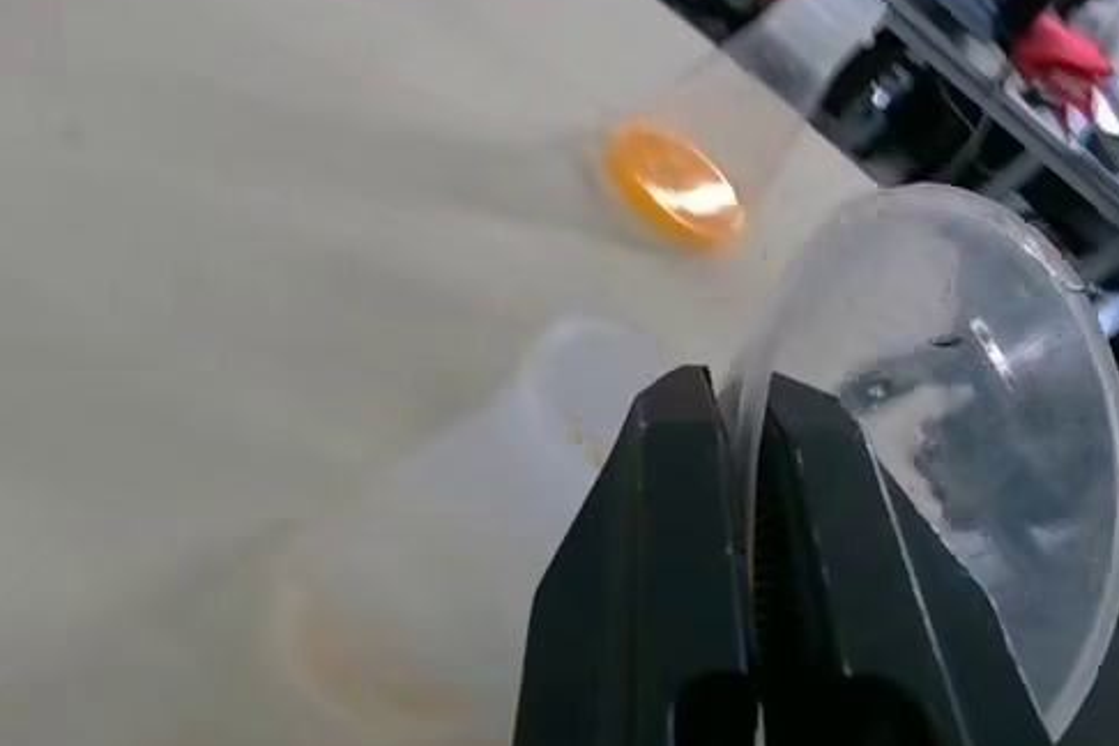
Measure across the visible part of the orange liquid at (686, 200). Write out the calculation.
True size ~ 9.3 cm
Endpoints: (613, 135), (730, 239)
Size in pixels = sqrt((730 - 613)**2 + (239 - 135)**2) = 157 px
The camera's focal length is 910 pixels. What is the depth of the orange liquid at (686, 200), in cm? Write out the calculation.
Distance = focal length * true size / size in pixels = 910 * 9.3 / 157 = 53.9 cm
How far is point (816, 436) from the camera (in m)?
0.077
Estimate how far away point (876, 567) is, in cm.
6.6
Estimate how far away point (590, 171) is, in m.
0.520
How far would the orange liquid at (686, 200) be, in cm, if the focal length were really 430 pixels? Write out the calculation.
Distance = focal length * true size / size in pixels = 430 * 9.3 / 157 = 25.5 cm
